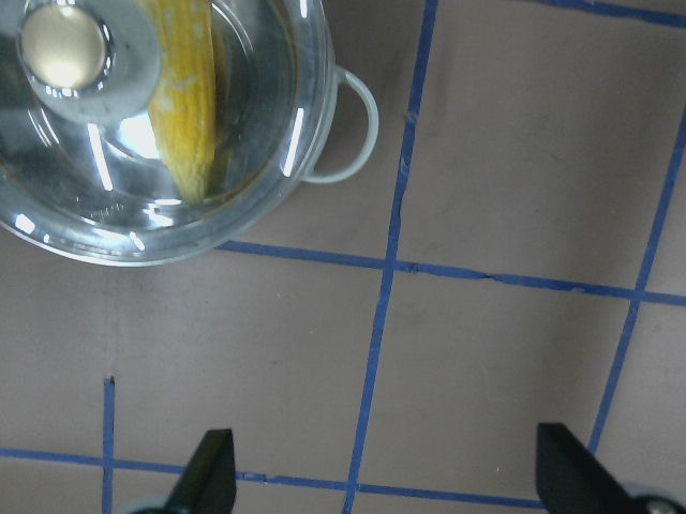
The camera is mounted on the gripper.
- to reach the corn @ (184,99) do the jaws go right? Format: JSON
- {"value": false}
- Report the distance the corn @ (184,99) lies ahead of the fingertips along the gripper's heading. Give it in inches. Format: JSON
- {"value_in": 7.0}
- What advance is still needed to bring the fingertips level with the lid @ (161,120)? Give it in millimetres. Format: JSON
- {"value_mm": 182}
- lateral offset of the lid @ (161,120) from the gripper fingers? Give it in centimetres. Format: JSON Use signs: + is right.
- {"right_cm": -13.5}
